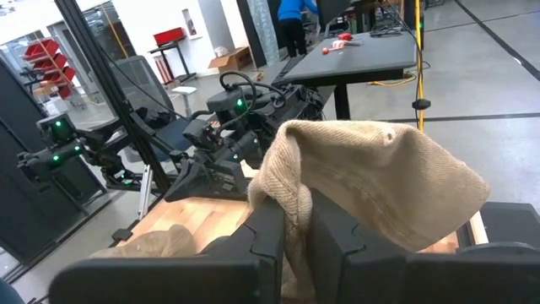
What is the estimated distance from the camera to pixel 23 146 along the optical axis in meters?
2.07

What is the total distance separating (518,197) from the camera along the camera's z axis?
4.944 ft

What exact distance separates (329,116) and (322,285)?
9.037ft

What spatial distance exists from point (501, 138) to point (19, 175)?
3.56 meters

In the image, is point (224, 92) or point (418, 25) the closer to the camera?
point (224, 92)

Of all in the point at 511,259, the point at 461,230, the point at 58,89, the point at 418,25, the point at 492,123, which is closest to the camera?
the point at 511,259

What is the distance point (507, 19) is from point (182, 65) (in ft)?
19.22

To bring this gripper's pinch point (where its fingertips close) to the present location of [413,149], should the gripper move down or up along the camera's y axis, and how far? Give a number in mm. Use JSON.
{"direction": "up", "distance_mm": 21}

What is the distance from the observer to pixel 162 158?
2.647ft

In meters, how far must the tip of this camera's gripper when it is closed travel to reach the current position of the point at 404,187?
0.06

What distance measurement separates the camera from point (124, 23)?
5.12 metres

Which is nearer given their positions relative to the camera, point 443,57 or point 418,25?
point 418,25

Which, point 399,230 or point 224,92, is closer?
point 399,230

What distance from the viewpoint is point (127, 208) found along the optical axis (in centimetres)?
240.1

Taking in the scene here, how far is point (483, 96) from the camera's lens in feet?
8.21

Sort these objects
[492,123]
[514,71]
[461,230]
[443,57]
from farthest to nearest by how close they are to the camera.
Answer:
[443,57]
[514,71]
[492,123]
[461,230]

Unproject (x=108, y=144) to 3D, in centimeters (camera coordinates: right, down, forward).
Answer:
(-50.9, -3.0, 86.9)

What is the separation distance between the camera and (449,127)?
223.7 cm

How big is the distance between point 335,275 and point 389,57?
102.6 cm

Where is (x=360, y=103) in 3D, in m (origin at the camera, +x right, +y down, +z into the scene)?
(1.041, -0.567, 3.047)

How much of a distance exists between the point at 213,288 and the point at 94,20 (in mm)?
6182

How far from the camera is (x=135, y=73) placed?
7.045 feet

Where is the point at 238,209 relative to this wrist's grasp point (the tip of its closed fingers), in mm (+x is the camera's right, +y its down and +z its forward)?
(-82, 116, 562)

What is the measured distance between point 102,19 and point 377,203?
618.3 centimetres

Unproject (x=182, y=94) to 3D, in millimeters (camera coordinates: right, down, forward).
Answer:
(-693, -491, 2233)

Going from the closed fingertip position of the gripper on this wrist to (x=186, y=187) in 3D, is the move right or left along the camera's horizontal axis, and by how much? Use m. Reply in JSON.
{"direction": "left", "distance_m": 0.142}

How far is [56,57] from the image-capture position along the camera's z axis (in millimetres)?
5148
